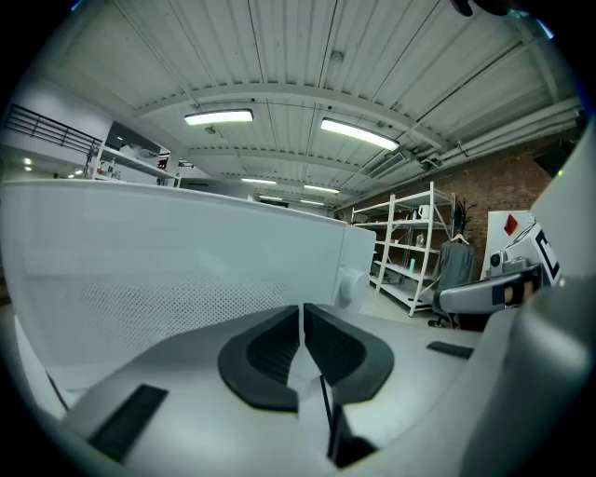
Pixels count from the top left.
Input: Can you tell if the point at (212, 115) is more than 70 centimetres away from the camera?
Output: Yes
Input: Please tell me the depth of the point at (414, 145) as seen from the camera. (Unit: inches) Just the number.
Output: 74.8
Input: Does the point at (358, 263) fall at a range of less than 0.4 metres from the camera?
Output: Yes
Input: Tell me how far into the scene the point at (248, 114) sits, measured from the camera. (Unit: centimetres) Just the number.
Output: 152.9
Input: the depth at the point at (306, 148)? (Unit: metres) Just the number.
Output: 2.982
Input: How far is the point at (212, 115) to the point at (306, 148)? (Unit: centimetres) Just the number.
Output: 209.3
